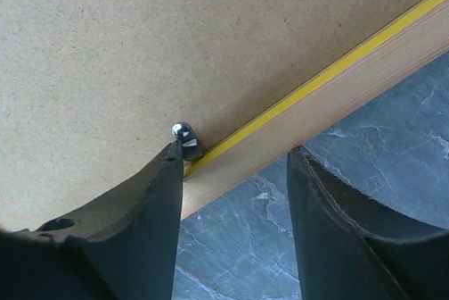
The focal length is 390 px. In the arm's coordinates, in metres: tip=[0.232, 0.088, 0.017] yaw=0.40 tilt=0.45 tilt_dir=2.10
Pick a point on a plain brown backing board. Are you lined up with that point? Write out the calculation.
Plain brown backing board: at (87, 17)
Spot straight below the gripper: (236, 150)
Offset right in the picture ≈ -0.050 m
Offset up in the picture ≈ 0.051 m
Picture right, in the arm's axes = (cos(yaw), sin(yaw)) = (cos(0.40), sin(0.40)) = (0.921, 0.389)
Picture up, in the arm's axes = (-sin(yaw), cos(yaw)) = (-0.389, 0.921)
Move = offset right * picture right + offset up * picture up = -0.050 * (0.921, 0.389) + 0.051 * (-0.389, 0.921) = (-0.066, 0.028) m
New position = tip + move = (0.232, 0.088) + (-0.066, 0.028) = (0.166, 0.116) m
Distance to move = sqrt((-0.066)^2 + 0.028^2) = 0.072 m
Lined up (within 0.02 m)? 0.072 >= 0.02, so no
